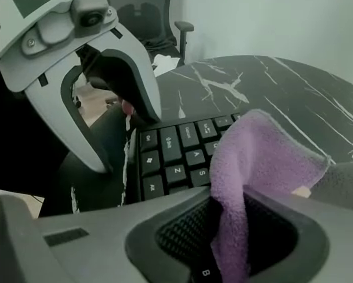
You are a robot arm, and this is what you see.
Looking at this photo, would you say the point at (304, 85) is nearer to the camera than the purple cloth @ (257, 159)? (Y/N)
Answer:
N
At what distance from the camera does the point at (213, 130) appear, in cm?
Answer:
15 cm
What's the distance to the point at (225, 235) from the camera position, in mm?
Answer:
100 mm
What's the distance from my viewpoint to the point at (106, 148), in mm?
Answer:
174 mm
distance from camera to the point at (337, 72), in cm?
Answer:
26 cm
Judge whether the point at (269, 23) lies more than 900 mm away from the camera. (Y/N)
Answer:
N
